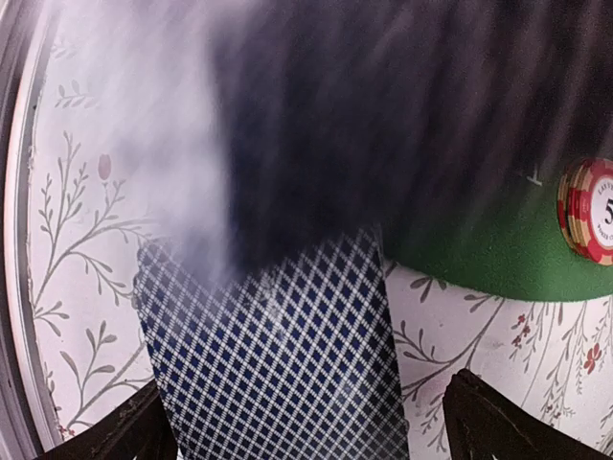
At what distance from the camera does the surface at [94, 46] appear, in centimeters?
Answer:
9.1 cm from the camera.
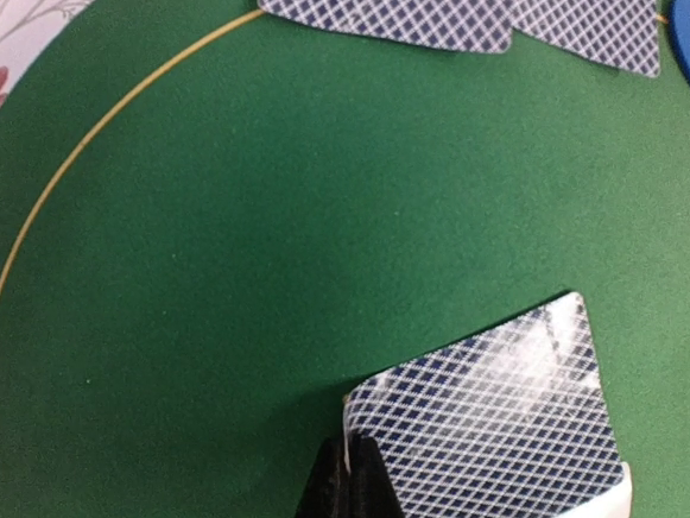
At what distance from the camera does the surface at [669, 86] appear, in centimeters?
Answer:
9.0 cm from the camera.
